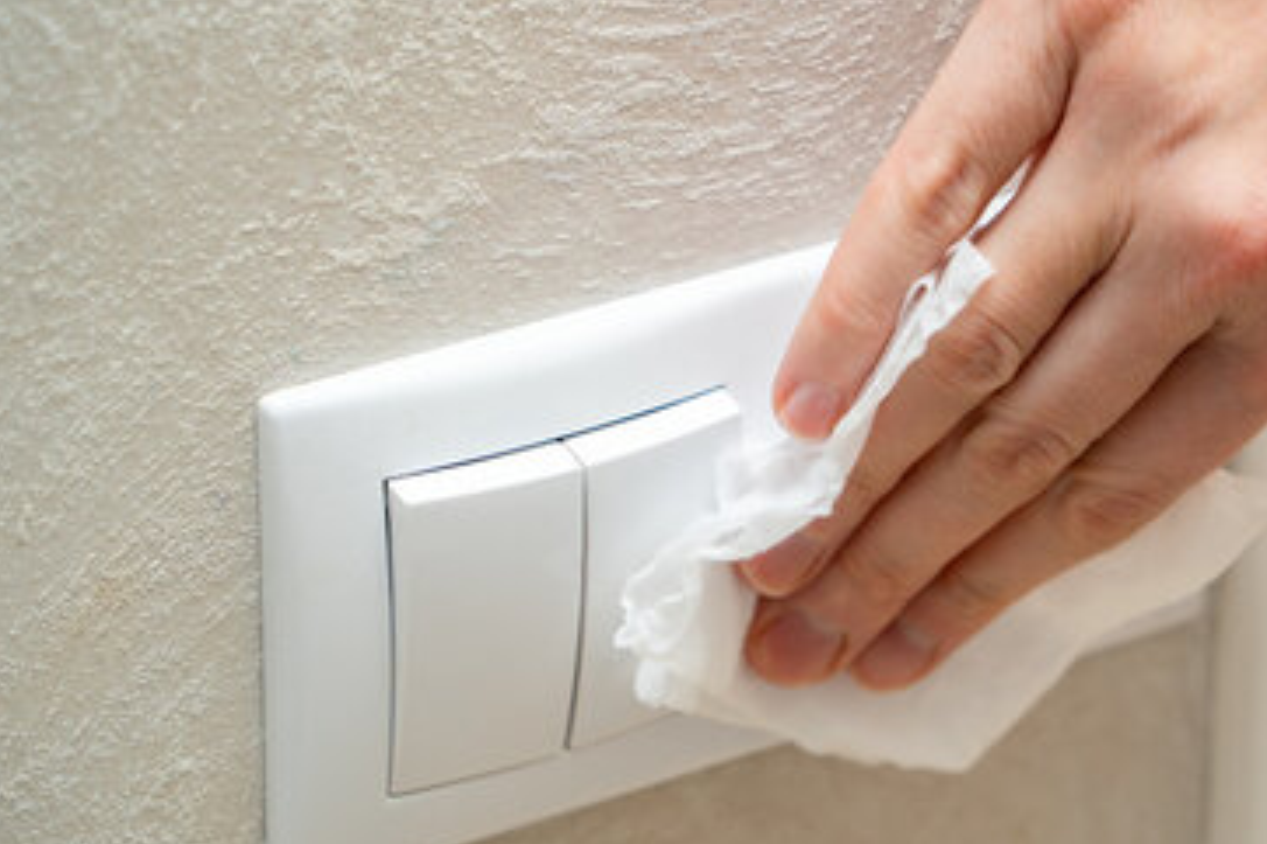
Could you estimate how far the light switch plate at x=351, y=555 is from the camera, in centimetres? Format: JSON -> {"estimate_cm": 42.0}
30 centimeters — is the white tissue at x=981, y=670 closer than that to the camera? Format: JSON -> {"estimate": false}
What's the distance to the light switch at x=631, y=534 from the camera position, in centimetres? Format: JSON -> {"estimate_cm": 44.0}
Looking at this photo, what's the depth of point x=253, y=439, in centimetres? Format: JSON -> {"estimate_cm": 41.2}
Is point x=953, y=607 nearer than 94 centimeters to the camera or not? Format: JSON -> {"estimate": true}
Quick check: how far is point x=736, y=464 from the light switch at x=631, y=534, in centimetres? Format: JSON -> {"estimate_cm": 2.2}
